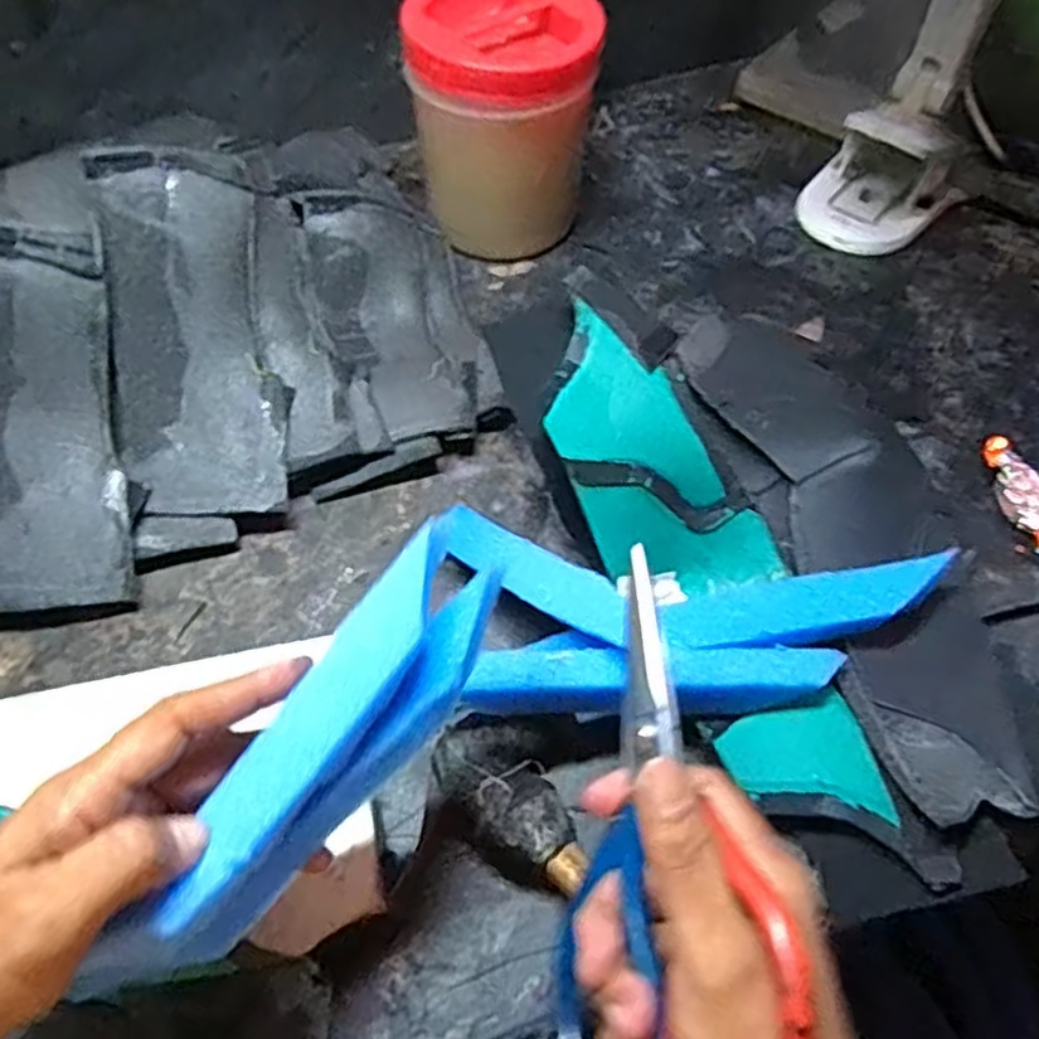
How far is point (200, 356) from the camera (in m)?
0.455
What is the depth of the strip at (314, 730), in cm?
28.3
